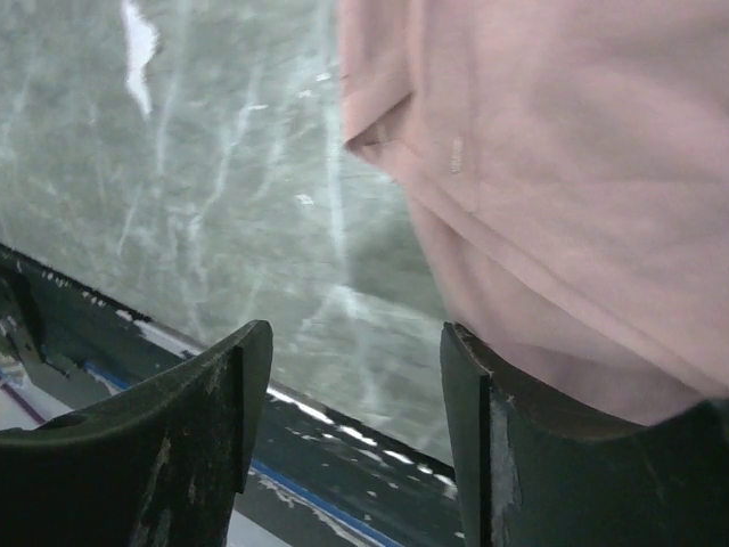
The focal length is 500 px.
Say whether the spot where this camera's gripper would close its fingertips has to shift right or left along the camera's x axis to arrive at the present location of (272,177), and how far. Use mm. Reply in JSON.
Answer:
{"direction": "left", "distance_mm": 27}

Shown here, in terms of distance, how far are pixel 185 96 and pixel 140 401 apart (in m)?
0.11

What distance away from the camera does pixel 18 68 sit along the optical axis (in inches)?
8.04

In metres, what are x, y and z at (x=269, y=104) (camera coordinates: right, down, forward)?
(-0.028, -0.050, 0.147)

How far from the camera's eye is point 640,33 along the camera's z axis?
0.301ft

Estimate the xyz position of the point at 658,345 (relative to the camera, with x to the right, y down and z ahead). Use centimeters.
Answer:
(6.9, 1.7, 11.4)

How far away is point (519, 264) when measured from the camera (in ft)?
0.41

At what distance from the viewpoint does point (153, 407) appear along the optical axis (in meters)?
0.08

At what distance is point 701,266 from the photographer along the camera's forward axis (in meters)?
0.10

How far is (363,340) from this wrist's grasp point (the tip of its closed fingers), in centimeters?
2.5

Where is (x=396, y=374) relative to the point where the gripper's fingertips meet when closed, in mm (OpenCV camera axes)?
(14, 17, 24)

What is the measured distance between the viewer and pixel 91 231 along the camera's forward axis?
9.29 inches

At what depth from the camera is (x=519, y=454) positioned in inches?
2.72

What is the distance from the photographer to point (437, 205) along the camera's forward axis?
5.15 inches

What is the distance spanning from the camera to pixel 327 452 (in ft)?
0.72

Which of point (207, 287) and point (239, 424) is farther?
point (207, 287)

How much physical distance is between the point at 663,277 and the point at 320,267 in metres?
0.10

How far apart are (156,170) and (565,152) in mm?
148

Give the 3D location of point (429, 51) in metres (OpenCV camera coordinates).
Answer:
(0.015, -0.052, 0.116)

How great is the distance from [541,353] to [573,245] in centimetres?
3.3

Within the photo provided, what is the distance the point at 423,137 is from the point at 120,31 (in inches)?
4.47

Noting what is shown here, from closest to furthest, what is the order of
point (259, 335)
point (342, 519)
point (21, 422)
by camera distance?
1. point (259, 335)
2. point (342, 519)
3. point (21, 422)

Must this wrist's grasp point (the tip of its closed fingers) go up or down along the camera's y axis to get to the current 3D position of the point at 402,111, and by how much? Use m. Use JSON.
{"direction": "up", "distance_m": 0.059}

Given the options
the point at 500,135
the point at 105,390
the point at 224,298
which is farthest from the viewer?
the point at 105,390

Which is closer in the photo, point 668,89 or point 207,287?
point 668,89
